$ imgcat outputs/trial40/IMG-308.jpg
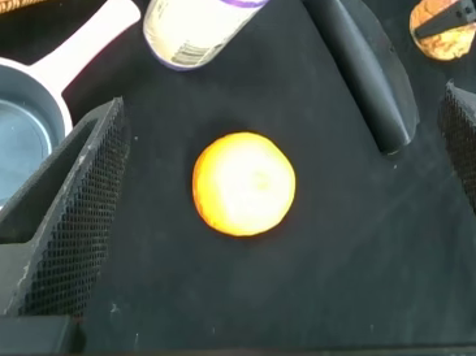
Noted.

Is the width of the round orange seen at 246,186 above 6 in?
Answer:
No.
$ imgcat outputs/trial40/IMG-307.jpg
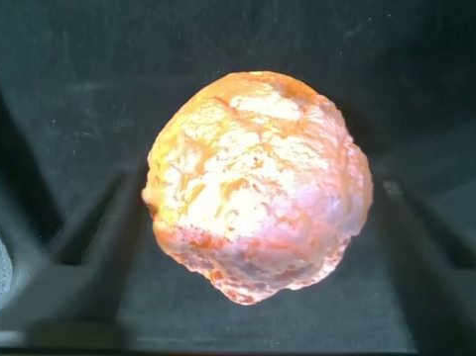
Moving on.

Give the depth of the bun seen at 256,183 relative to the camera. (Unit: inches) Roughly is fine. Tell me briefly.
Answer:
3 in or so.
